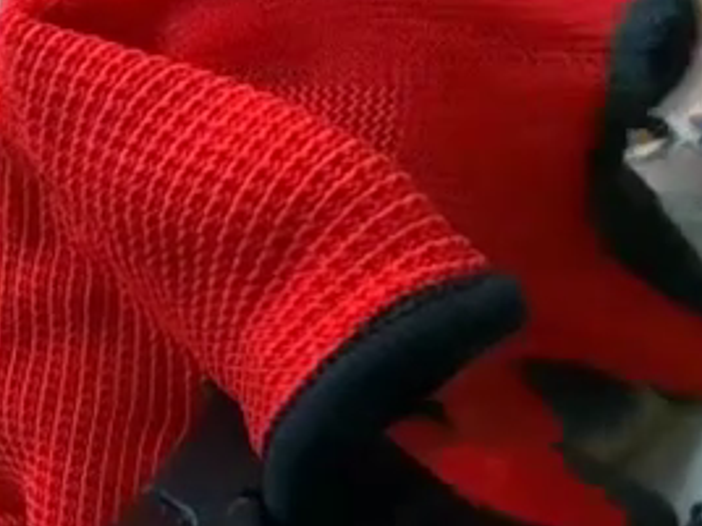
farther object (the surface at column 40, row 111 | the surface at column 527, row 244) = the surface at column 527, row 244
the surface at column 378, row 472 or the surface at column 603, row 147 in front = the surface at column 378, row 472
the surface at column 184, row 100 camera range = 9 cm
viewer distance to the surface at column 161, row 213 = 9 cm
distance between the surface at column 315, row 294 and the surface at column 378, row 472 = 2 cm
lens-to-surface at column 315, row 294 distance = 8 cm
